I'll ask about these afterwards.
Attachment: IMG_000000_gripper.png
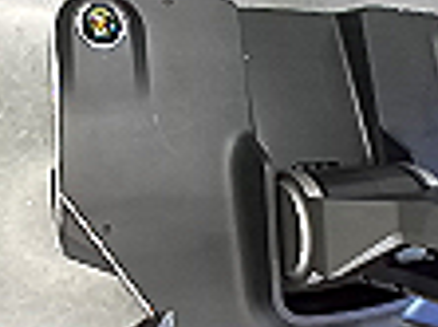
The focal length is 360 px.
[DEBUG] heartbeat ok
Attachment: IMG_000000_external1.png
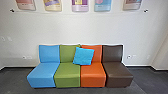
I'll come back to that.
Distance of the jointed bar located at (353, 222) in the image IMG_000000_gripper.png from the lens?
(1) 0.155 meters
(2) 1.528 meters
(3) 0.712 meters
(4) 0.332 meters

4

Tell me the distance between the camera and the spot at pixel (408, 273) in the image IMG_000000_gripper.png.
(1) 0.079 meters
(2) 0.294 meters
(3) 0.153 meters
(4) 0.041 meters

2

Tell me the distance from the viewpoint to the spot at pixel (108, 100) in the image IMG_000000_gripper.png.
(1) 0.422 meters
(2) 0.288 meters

1

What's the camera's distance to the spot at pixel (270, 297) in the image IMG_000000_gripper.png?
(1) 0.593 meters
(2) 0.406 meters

2

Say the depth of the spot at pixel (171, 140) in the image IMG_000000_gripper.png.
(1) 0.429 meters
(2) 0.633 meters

1

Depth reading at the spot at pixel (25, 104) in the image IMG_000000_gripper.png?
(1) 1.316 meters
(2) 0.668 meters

2

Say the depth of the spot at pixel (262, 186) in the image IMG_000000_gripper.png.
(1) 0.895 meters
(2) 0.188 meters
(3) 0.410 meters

3

